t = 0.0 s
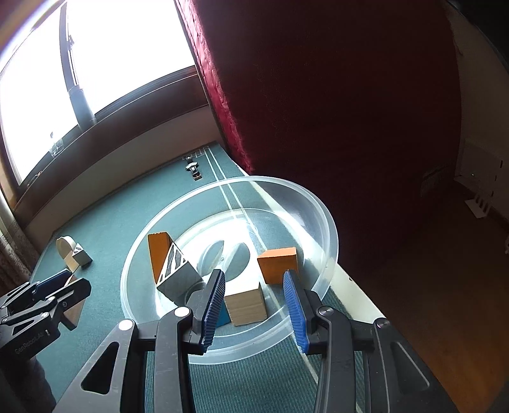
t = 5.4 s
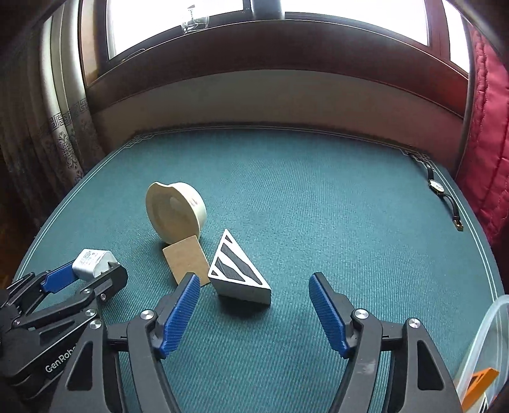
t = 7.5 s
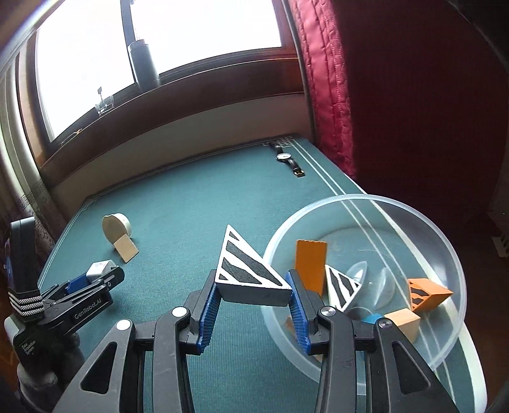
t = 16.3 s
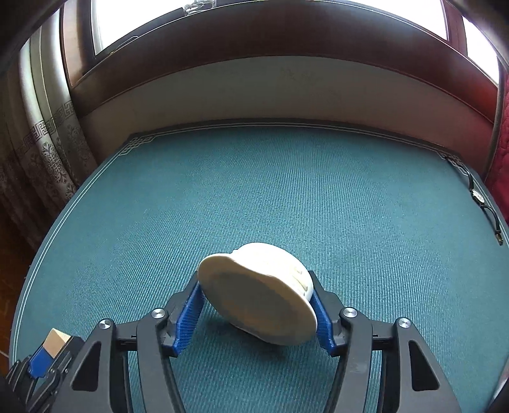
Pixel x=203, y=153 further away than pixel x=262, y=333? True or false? true
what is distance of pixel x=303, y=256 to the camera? 141 millimetres
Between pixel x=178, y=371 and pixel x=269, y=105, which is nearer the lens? pixel x=178, y=371
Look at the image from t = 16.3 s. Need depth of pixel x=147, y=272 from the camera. 143 millimetres
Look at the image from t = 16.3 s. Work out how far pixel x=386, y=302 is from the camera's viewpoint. 107 millimetres
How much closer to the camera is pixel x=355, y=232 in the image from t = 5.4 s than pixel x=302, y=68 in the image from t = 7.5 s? 173 millimetres
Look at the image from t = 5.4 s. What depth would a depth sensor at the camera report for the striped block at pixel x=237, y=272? 121 millimetres
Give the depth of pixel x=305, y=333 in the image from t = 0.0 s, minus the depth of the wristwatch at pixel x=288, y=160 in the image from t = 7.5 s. -306 millimetres
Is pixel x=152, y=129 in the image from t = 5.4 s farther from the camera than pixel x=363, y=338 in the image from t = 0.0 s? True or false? true
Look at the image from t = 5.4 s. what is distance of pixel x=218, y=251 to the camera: 133 millimetres
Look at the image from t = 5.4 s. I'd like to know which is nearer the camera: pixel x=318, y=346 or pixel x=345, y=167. pixel x=318, y=346
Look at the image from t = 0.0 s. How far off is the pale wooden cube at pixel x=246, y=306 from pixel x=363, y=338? 99 millimetres
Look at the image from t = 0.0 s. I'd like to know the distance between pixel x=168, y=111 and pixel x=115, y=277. 491 millimetres
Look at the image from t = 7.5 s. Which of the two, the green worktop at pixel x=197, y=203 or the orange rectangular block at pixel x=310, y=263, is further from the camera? the green worktop
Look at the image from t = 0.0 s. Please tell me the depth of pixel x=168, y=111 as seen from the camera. 480 millimetres
